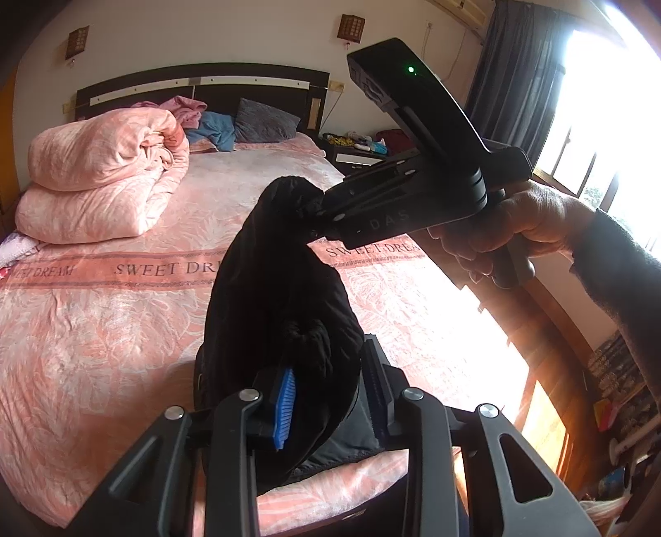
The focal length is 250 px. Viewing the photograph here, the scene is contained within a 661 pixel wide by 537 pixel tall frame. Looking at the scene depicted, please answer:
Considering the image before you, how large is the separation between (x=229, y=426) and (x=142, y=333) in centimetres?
47.7

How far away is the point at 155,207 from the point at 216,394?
776mm

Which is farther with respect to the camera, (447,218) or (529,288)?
(529,288)

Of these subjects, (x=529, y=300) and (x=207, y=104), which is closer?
(x=207, y=104)

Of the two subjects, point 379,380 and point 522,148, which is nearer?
point 379,380

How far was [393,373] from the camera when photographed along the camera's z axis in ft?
0.310

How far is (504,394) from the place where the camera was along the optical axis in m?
0.458

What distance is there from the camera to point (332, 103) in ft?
5.436

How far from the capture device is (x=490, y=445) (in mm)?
50

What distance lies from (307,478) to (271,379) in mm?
314

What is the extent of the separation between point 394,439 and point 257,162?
1.309 m

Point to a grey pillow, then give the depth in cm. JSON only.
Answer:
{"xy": [265, 122], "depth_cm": 136.1}

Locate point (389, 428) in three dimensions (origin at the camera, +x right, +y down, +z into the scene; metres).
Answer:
(0.018, 0.046, 0.068)

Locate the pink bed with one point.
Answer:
(103, 331)

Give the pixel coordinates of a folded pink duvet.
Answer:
(103, 174)

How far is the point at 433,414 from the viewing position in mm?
67

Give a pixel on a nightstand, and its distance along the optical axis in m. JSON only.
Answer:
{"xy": [360, 149], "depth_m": 1.742}

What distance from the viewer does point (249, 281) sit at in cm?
13.2

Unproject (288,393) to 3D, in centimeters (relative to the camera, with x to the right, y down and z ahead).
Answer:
(-1.6, 4.2, 8.7)

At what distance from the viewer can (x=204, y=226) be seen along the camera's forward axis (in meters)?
0.679

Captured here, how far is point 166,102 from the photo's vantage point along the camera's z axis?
1.047 m
